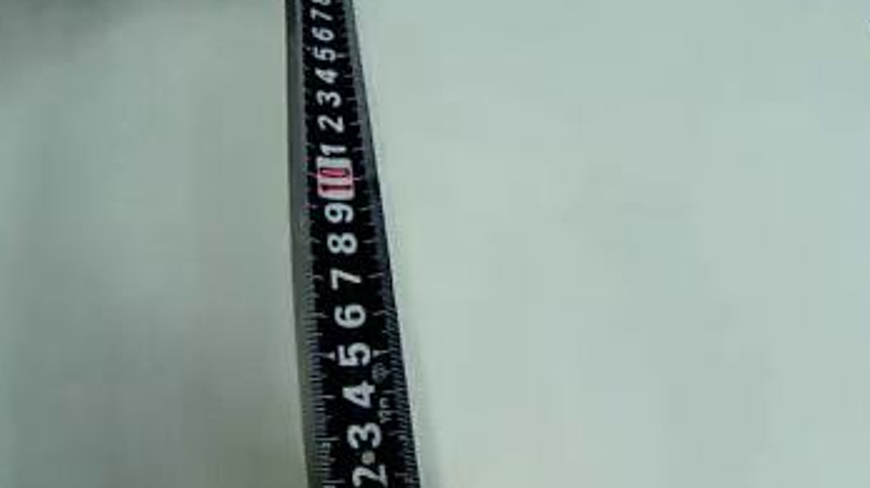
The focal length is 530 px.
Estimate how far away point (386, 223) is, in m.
0.152
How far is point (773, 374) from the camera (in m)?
0.135
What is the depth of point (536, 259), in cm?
14.8
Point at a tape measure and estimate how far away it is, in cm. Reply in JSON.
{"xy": [361, 431], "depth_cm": 11.8}
